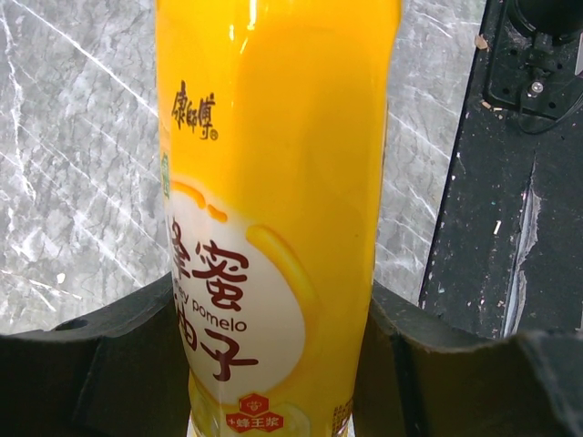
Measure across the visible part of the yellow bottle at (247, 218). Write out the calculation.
Physical size ≈ 4.4 cm
Edges: (167, 218), (376, 218)
Size in the image = 376 - 167 = 209 px
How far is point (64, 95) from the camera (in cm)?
29.0
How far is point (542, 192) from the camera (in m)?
0.283
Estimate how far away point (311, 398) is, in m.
0.086
